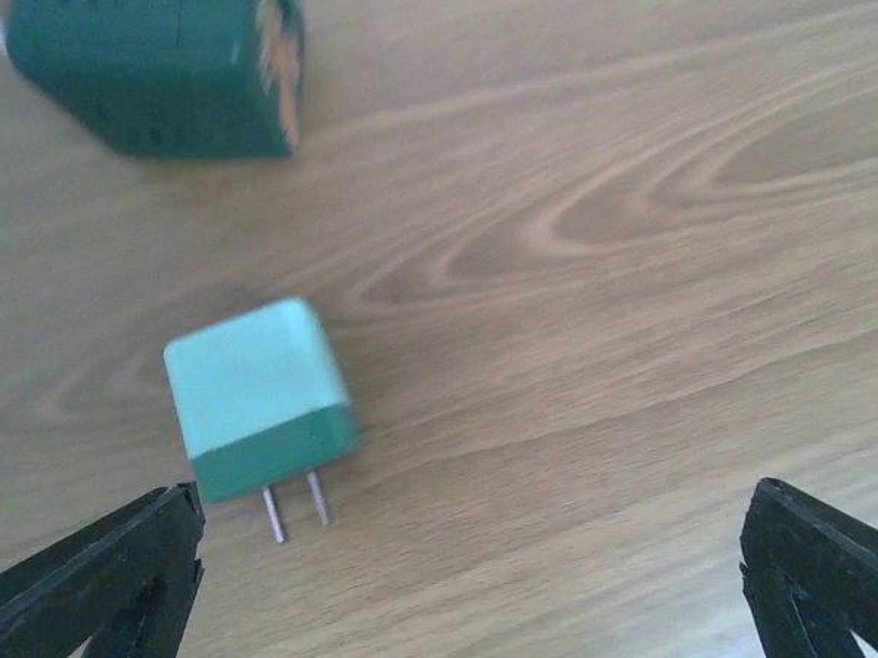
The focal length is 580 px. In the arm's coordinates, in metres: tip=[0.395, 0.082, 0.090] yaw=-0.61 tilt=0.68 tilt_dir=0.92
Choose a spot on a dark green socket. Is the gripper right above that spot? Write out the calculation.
Dark green socket: at (164, 49)
Going straight down, the gripper lands at: (461, 488)
Error right in the image ≈ -0.070 m
Error up in the image ≈ 0.105 m
Image right, in the arm's axes = (cos(yaw), sin(yaw)) = (cos(-0.61), sin(-0.61)) = (0.820, -0.573)
Image up, in the arm's axes = (-sin(yaw), cos(yaw)) = (0.573, 0.820)
Move = error right × image right + error up × image up = -0.070 × (0.820, -0.573) + 0.105 × (0.573, 0.820) = (0.003, 0.126) m
Target = tip + move = (0.395, 0.082) + (0.003, 0.126) = (0.398, 0.208) m
Length of the move = √(0.003² + 0.126²) = 0.126 m
Lined up (within 0.02 m)? 0.126 ≥ 0.02, so no
